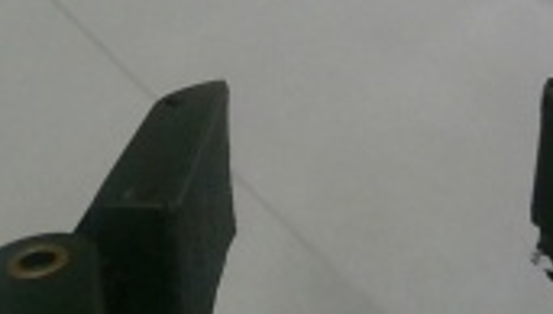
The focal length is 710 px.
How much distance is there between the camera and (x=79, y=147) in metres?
0.211

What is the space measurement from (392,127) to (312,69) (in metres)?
0.034

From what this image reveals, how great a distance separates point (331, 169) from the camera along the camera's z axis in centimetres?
19.0

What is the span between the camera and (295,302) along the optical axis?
169 millimetres

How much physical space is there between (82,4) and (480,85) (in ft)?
0.465

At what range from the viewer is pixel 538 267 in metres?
0.164

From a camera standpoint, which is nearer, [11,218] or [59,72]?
[11,218]

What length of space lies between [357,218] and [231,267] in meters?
0.034

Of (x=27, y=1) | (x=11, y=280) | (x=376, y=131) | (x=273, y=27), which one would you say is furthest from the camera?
(x=27, y=1)

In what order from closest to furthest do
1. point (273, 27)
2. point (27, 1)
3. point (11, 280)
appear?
1. point (11, 280)
2. point (273, 27)
3. point (27, 1)

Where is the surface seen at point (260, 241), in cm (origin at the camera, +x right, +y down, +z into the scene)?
(-0.4, 2.1, 18.1)

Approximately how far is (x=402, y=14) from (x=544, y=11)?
0.044 meters

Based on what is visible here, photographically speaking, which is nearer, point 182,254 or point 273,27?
point 182,254

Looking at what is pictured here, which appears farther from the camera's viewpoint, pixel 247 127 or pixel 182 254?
pixel 247 127

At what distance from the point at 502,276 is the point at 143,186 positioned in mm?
113

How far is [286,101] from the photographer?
20.7cm

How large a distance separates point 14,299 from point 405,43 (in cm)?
16.8

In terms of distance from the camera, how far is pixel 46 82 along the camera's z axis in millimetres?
230

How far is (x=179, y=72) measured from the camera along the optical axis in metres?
0.222

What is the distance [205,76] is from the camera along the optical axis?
0.718 ft

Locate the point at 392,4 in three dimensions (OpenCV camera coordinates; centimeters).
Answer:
(3.8, -5.0, 22.4)

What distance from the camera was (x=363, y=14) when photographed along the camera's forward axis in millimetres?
223

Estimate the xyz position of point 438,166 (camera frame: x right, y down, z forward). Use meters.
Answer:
(0.043, 0.002, 0.185)
